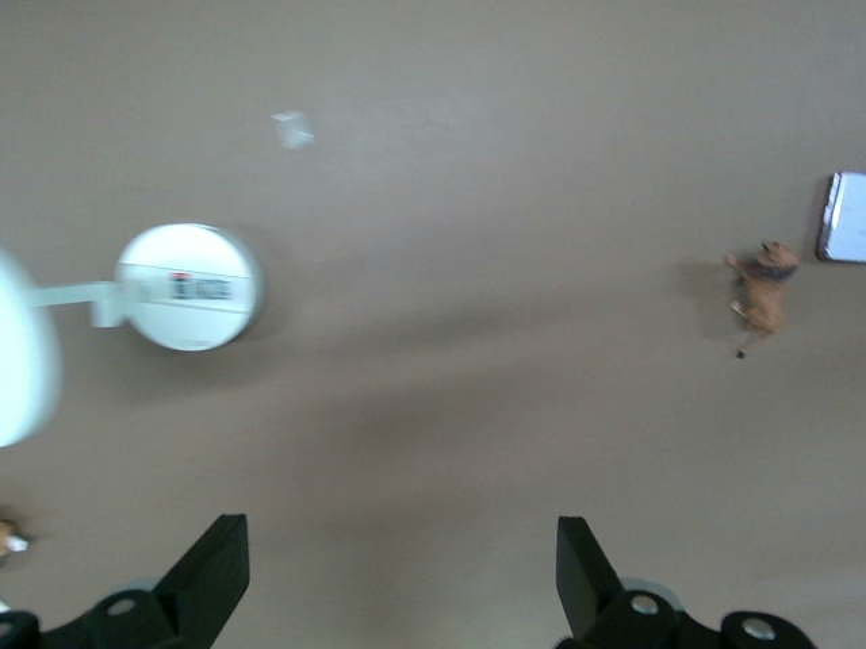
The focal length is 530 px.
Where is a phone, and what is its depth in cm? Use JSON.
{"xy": [846, 218], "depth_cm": 52.7}
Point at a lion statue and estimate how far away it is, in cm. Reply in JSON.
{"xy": [761, 295], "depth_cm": 53.9}
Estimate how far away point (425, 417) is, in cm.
55.5
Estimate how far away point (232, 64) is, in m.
0.471
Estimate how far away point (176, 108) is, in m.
0.476
